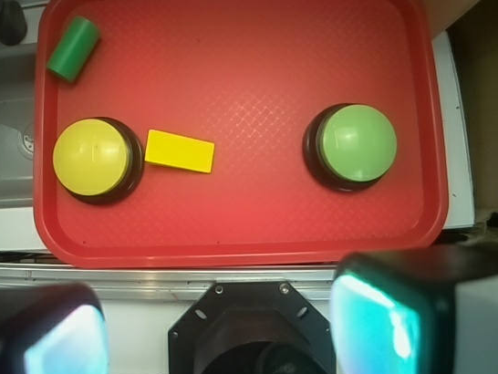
Please estimate the real-world length of the yellow wedge block, taking its longest visible dimension. (Unit: cm) No need to be exact.
Answer: Around 6 centimetres, longest side.
Before I do anything, I need to know how wide the yellow button seen at x=91, y=150 is. (Unit: cm) No need to be exact.
Answer: It measures about 7 centimetres.
To grasp the yellow wedge block, what opening width is needed, in cm? No need to be exact.
Answer: Just about 3 centimetres.
